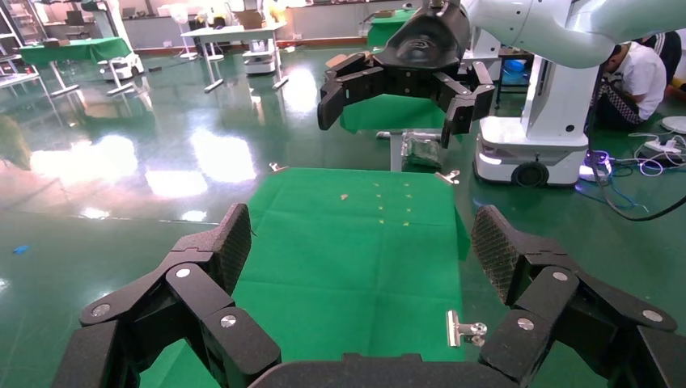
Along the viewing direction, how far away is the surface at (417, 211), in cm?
92.5
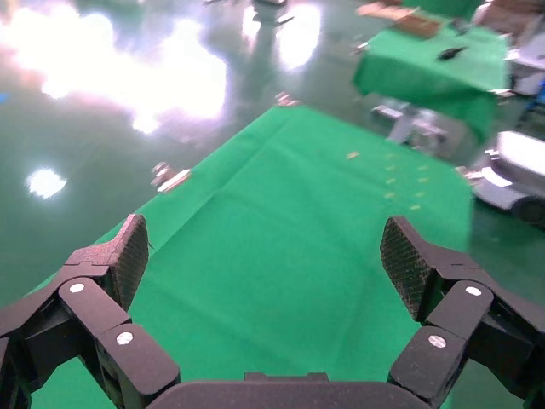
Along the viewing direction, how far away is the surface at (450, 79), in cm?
139.5
